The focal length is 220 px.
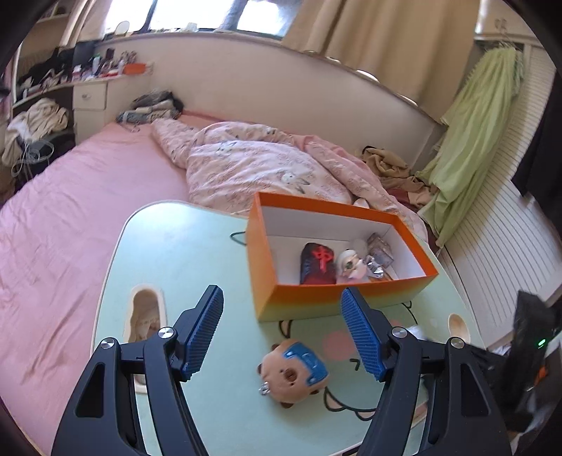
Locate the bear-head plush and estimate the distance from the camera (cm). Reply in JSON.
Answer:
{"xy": [293, 368], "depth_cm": 14.5}

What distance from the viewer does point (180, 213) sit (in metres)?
0.272

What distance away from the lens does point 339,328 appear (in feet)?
0.718

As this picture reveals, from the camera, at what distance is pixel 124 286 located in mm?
173

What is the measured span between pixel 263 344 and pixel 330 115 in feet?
4.134

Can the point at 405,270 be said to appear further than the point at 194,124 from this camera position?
No

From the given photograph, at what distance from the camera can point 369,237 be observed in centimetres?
33.8

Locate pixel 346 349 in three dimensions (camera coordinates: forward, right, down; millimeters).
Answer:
(201, 71, 124)

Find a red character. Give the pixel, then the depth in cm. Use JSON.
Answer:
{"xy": [318, 263], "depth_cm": 24.3}

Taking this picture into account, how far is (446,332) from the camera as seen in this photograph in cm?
25.1

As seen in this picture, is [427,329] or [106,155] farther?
[106,155]

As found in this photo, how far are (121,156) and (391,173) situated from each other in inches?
50.55

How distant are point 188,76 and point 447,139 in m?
1.475

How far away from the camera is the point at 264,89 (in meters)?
1.045

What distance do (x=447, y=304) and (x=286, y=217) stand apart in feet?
1.126

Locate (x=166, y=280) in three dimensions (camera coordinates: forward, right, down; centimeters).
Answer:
(19.8, -11.8, 4.8)

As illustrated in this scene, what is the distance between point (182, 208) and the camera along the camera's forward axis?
0.922ft

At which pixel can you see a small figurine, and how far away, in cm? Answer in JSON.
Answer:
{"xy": [350, 265], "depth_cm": 25.8}

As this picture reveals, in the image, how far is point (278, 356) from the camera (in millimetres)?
154
